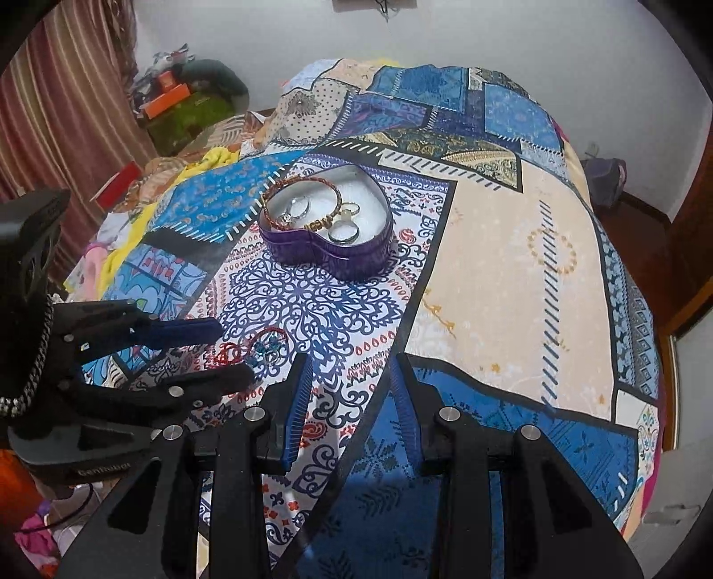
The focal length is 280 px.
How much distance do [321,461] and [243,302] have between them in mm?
123

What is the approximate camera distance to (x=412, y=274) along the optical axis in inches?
7.35

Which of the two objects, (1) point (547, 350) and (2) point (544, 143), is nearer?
(1) point (547, 350)

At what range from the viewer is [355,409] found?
0.130 m

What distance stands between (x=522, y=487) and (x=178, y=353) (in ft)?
0.733

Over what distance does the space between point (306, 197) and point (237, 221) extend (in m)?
0.090

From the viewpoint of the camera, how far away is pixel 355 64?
608 mm

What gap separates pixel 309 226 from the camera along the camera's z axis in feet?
0.621

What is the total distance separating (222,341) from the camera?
0.565 feet

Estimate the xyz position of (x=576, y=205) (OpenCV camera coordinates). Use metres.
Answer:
(0.264, -0.102, 0.223)

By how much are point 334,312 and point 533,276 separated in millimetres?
158

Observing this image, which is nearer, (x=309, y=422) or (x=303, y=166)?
(x=309, y=422)

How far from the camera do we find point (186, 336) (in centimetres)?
15.6

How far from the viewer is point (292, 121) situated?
1.728 feet

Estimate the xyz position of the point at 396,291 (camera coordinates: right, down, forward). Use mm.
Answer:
(32, -2, 175)

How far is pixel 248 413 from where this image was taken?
0.074 metres

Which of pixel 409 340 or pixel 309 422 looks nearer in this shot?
pixel 309 422
